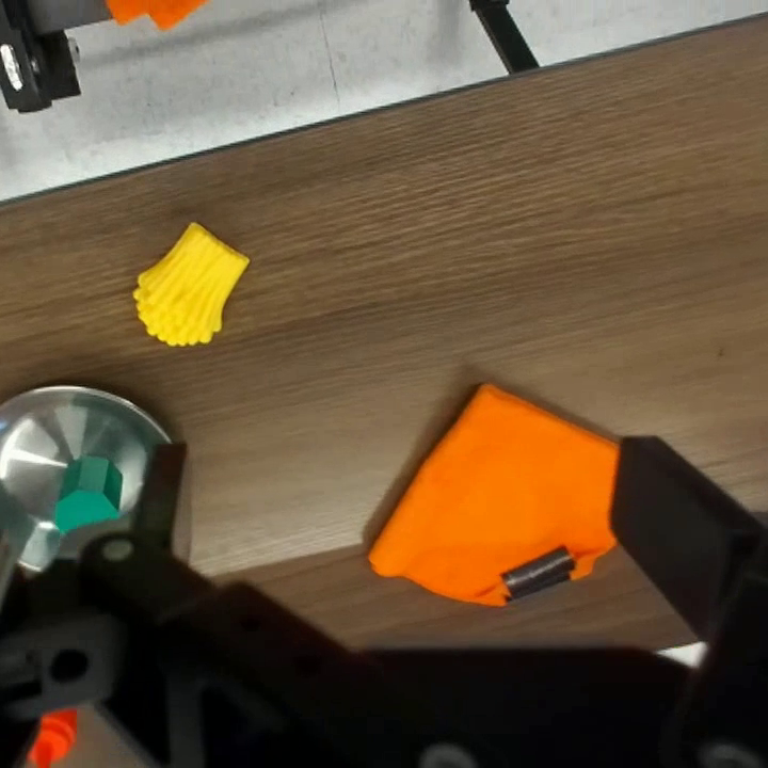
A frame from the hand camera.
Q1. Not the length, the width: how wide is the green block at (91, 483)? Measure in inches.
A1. About 1.4 in.

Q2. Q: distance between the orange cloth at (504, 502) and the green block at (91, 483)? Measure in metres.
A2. The distance is about 0.277 m.

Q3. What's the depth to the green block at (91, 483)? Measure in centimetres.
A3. Roughly 47.3 cm from the viewpoint.

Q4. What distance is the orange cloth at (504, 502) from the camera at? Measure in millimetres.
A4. Roughly 538 mm.

